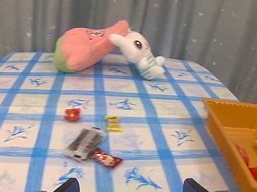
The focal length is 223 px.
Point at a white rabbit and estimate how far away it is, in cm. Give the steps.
Location: (141, 52)
Opposite edges: (122, 35), (162, 76)
Apparent size = √((162 − 122)² + (76 − 35)²) = 57 px
Physical size ≈ 16.7 cm
Depth = focal length × physical size / apparent size = 223 × 16.7 / 57 = 65.3 cm
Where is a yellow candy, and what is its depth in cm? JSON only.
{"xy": [113, 123], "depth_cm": 47.0}
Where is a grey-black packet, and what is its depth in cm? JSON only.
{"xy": [85, 142], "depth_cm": 38.8}
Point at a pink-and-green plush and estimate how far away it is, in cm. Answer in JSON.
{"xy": [84, 47], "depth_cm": 58.7}
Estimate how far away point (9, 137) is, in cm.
39.4
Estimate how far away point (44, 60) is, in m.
0.71
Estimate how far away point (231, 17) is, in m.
0.83
